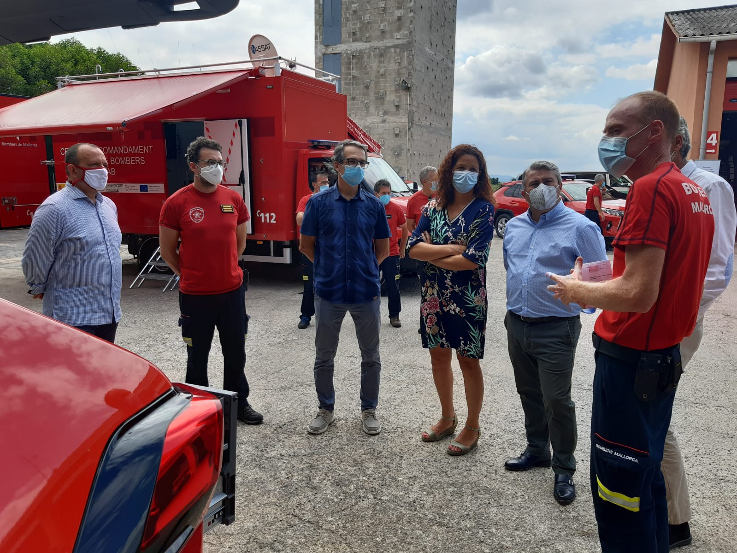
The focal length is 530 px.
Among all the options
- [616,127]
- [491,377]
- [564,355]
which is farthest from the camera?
[491,377]

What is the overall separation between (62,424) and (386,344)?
16.3 feet

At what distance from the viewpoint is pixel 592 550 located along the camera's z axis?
8.29 feet

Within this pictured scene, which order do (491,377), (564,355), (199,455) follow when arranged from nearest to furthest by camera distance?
(199,455), (564,355), (491,377)

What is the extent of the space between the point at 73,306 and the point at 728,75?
1758cm

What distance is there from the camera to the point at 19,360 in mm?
1195

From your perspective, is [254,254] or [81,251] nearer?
[81,251]

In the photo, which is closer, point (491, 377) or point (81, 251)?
point (81, 251)

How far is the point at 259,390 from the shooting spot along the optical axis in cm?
460

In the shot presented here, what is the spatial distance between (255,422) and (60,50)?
3741 centimetres

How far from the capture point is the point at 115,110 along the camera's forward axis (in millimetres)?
7816

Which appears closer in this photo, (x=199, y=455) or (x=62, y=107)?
(x=199, y=455)

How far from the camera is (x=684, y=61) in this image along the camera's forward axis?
1658cm

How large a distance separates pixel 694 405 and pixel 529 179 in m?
2.57

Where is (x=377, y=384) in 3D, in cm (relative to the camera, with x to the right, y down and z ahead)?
(6, 79, 389)

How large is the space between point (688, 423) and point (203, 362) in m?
3.60

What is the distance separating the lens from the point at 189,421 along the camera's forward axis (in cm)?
138

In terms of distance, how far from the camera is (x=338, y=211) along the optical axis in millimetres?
3762

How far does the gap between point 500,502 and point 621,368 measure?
1406 millimetres

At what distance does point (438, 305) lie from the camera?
347cm

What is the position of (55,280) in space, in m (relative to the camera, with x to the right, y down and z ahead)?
(-1.96, 0.03, 3.30)

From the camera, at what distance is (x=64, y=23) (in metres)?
2.09

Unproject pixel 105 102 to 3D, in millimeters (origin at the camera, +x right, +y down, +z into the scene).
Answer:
(-4236, -2805, 8531)
